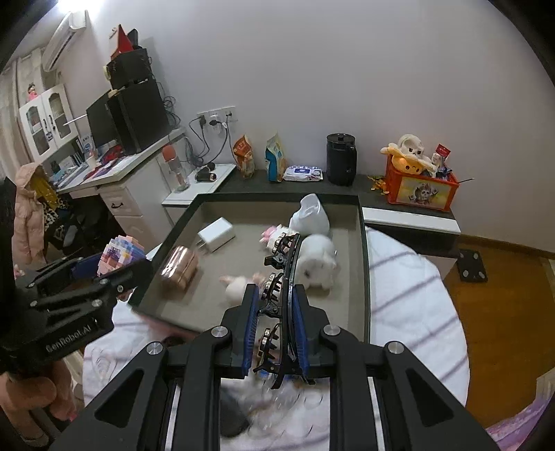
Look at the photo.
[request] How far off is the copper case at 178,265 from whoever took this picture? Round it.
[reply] approx. 11 inches
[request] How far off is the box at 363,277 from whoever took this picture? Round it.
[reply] approx. 9 inches
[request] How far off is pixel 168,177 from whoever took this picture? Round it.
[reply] approx. 41 inches
